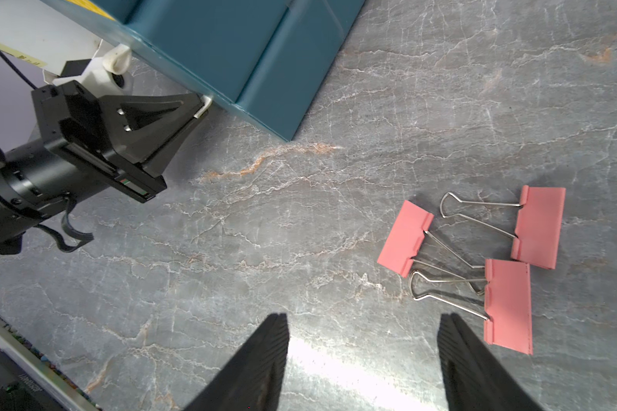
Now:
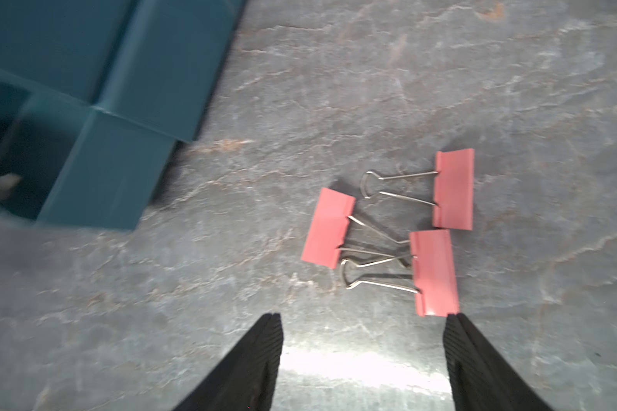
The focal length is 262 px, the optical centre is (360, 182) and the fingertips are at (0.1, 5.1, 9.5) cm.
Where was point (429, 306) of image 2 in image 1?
[499, 337]
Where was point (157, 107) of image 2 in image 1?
[275, 109]
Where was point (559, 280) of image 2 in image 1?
out of view
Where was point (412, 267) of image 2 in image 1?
[485, 293]
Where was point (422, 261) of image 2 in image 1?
[495, 290]
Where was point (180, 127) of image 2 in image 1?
[286, 128]
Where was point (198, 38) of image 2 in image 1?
[314, 56]
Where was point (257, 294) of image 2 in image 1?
[329, 285]
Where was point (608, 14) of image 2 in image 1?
out of view
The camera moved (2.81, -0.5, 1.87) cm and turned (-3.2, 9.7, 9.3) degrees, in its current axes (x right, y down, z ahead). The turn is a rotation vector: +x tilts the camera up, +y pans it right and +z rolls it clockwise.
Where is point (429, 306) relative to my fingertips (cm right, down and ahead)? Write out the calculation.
In image 1: (499, 337)
Lens distortion: small
Without the rotation = (499, 337) rotated by (3.2, -9.7, -9.3) degrees = (463, 289)
Disparity in x = 463 - 429 = 34 px
Pixels from centre = 463 - 360 = 103 px
Depth = (focal length · move right - pixels from centre · move ahead) / disparity = (262 · 2.81 - 103 · 1.87) / 34 = (736.22 - 192.61) / 34 = 543.61 / 34 = 16.0 cm
Right of the camera ≈ 4.3 cm
Down from the camera ≈ 7.1 cm
Offset = (right, down, depth) - fingertips = (4.3, 7.1, 16.0) - (0.1, 5.1, 9.5) = (4.2, 2.0, 6.5) cm
Would the fingertips close on that exact spot? no
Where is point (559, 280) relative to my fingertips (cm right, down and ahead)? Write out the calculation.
In image 1: out of view, so can't triangulate
Estimated depth ≈ 17.1 cm
Right of the camera ≈ 13.0 cm
Down from the camera ≈ 6.0 cm
Offset = (right, down, depth) - fingertips = (13.0, 6.0, 17.1) - (0.1, 5.1, 9.5) = (12.9, 0.9, 7.6) cm
Would the fingertips close on that exact spot? no
